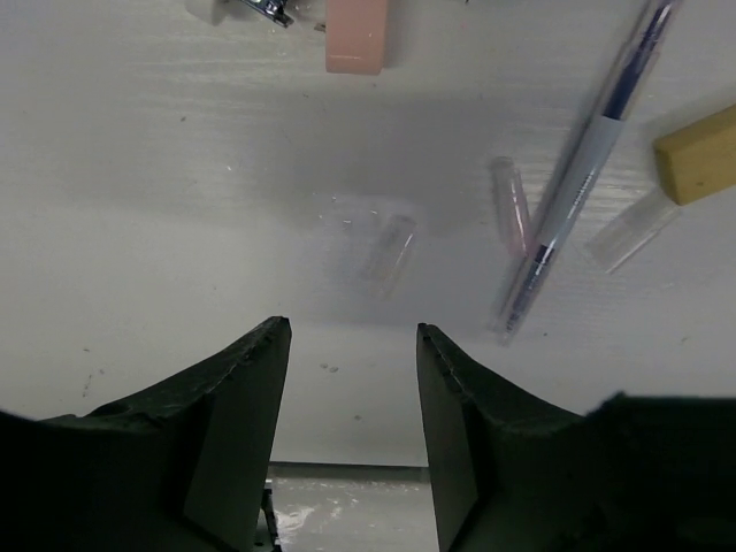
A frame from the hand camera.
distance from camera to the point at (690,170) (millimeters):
145
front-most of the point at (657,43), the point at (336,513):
point at (657,43)
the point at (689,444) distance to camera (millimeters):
32
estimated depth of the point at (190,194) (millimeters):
167
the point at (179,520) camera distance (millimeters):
71
